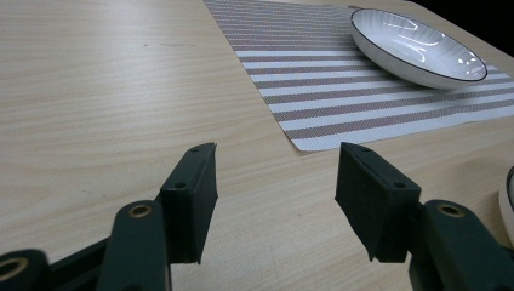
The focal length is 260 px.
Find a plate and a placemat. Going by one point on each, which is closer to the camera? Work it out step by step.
Plate: pixel (415, 51), depth ≈ 39.9 cm
Placemat: pixel (337, 101), depth ≈ 26.7 cm
Depths: 26.7 < 39.9
Answer: placemat
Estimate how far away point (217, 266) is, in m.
0.138
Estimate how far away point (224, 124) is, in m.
0.211
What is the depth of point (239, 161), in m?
0.188
